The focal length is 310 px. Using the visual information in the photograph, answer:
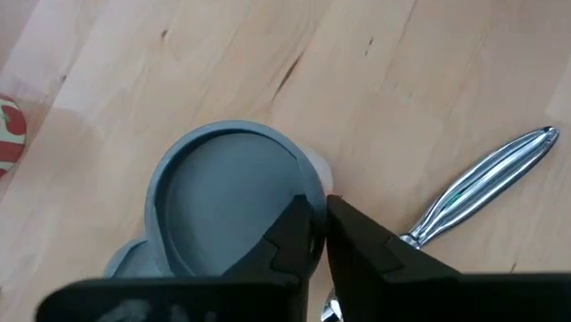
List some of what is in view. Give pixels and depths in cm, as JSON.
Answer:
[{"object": "shiny handle", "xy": [482, 184], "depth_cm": 17.2}]

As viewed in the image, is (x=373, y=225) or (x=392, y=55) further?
(x=392, y=55)

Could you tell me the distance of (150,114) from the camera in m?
0.20

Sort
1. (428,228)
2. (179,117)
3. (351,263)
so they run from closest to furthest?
(351,263) < (428,228) < (179,117)

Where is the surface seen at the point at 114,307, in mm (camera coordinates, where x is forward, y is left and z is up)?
(33, 18, -16)

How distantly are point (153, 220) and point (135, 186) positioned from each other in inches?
3.90

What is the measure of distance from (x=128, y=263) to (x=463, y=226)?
7.35 inches

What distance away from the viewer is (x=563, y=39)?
0.589 ft

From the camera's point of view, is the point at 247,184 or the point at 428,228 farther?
the point at 428,228

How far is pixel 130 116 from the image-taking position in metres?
0.20

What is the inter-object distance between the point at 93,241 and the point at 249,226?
145 mm

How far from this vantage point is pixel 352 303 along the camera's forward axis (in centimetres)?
7.7

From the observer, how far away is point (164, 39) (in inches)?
8.12

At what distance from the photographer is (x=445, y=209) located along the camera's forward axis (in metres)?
0.17

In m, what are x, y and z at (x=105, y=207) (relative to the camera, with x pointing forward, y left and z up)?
(0.201, 0.116, -0.030)

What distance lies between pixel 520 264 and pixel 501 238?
1.7cm

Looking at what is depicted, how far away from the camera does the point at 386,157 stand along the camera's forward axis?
18.5 centimetres

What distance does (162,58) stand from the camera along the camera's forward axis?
0.673 ft
